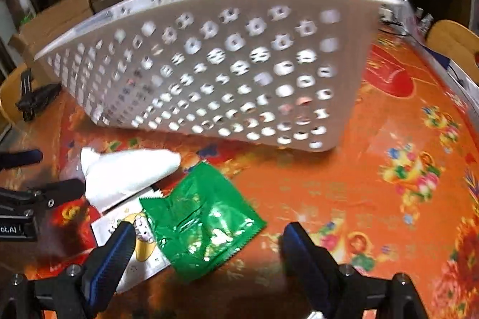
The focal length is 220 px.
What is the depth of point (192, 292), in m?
0.121
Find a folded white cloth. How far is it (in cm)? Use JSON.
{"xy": [126, 175], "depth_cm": 15.5}
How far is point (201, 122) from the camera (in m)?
0.166
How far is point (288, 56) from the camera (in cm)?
9.3
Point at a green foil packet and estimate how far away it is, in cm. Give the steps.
Location: (205, 216)
Edges: (159, 248), (237, 189)
Apparent span = √((237 − 159)² + (248 − 189)²) = 98 px
Real span ≈ 6.5 cm
Distance = focal length × real span ÷ apparent span = 220 × 6.5 ÷ 98 = 14.6 cm
